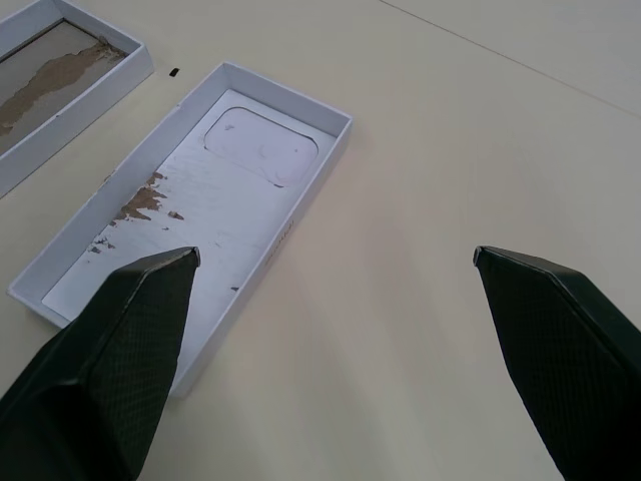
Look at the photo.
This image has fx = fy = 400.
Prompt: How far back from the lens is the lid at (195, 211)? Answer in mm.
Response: around 247 millimetres

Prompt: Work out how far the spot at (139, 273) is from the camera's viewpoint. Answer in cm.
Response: around 7.2 centimetres

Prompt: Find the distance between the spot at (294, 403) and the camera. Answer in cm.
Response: around 19.8 centimetres

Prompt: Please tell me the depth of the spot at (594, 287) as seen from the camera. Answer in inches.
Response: around 2.7 inches

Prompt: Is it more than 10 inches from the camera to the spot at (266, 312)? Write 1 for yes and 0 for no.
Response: 0

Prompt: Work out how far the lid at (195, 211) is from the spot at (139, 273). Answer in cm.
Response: around 18.1 centimetres

